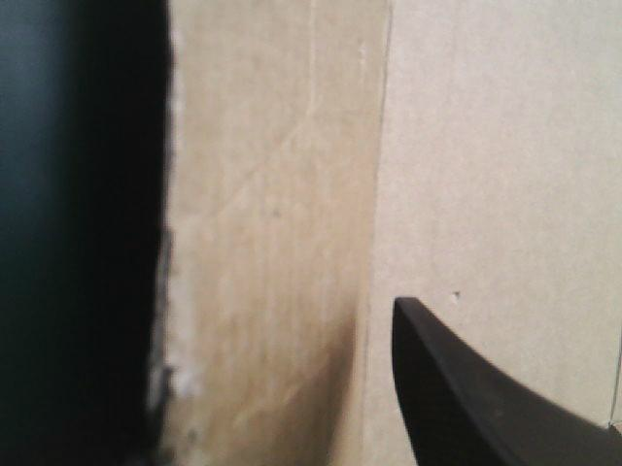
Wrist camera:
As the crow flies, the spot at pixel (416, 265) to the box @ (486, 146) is 5.5 cm.
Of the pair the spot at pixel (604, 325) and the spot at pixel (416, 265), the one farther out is the spot at pixel (604, 325).
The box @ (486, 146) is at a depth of 18.1 cm.
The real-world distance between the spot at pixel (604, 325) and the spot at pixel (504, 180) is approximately 11.6 cm.
